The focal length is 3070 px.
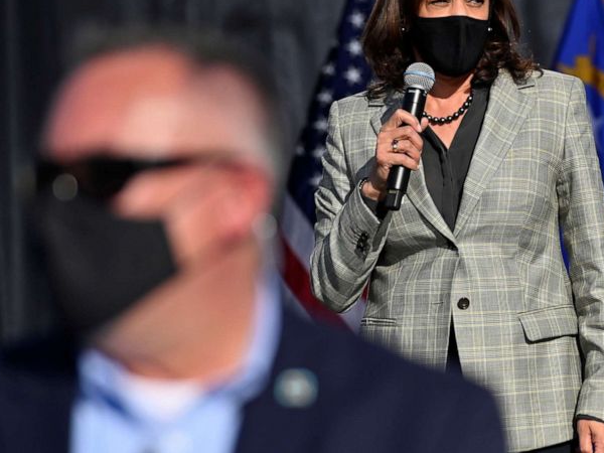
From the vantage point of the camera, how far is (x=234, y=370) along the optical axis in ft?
9.34

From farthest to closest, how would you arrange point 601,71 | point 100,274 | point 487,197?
point 601,71
point 487,197
point 100,274

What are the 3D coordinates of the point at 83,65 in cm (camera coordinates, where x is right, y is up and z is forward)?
(-20, 15, 284)

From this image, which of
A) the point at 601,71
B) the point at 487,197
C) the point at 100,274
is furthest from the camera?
the point at 601,71

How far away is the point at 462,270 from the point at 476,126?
0.35m

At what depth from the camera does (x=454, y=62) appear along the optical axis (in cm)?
604

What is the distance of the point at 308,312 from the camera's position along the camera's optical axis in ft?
32.1

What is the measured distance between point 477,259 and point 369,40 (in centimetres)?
63

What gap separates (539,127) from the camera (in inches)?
238

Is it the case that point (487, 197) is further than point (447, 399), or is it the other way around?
point (487, 197)

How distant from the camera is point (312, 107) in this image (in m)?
10.00

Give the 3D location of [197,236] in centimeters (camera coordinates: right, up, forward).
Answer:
(-9, -1, 278)

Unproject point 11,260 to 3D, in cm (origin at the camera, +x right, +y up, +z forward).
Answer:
(-102, -12, 1076)

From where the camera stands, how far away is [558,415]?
591cm

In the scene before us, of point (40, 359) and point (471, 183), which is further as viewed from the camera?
point (471, 183)

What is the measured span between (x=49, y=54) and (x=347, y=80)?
4.18ft

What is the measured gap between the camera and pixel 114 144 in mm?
2734

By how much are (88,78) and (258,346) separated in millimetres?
300

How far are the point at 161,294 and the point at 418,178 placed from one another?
3.25 metres

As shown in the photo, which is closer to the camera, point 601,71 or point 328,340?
point 328,340

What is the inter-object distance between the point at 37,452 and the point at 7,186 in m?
7.95

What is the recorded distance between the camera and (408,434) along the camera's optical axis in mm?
2761

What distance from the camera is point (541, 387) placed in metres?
5.90
